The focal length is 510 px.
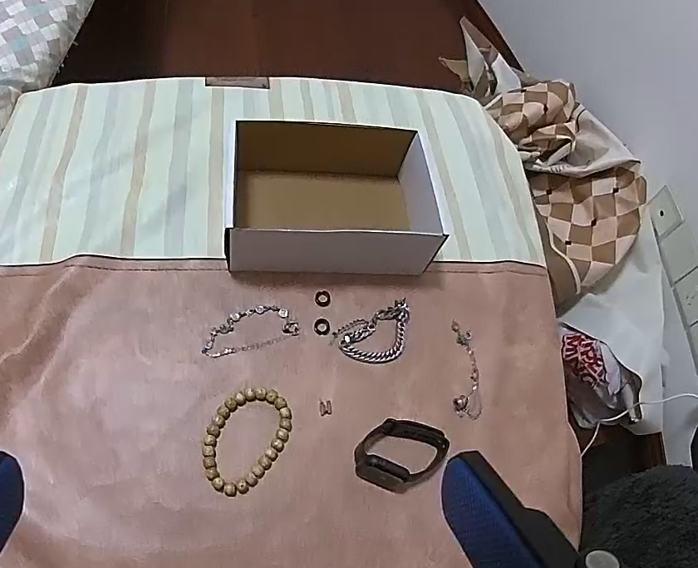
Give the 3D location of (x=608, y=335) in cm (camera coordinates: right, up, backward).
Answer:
(45.6, -8.1, -80.0)

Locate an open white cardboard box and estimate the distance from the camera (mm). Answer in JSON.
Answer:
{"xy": [334, 249], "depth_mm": 415}

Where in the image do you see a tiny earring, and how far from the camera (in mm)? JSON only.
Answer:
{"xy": [326, 407], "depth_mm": 391}

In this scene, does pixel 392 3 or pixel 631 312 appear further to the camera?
pixel 392 3

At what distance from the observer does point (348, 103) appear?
56.1 centimetres

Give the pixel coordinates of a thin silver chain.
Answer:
(248, 329)

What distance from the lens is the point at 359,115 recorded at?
55.6 centimetres

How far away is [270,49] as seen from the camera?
125.0 cm

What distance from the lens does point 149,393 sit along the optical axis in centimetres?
36.8

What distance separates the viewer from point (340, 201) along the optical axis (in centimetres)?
49.0

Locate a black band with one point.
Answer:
(402, 454)

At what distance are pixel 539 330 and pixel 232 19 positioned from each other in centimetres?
124.7

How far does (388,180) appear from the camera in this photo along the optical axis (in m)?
0.513

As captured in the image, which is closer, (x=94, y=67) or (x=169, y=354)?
(x=169, y=354)

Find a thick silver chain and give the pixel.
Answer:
[376,333]

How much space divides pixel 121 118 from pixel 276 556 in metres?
0.455

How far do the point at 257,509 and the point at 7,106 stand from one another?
520 millimetres

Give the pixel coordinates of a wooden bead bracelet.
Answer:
[247,442]

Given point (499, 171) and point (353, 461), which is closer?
point (353, 461)

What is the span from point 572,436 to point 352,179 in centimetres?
32.9

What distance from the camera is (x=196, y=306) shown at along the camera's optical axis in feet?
1.348

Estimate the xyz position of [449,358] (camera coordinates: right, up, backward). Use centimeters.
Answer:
(9.0, -6.4, -43.9)

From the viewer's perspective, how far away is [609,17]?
917 millimetres
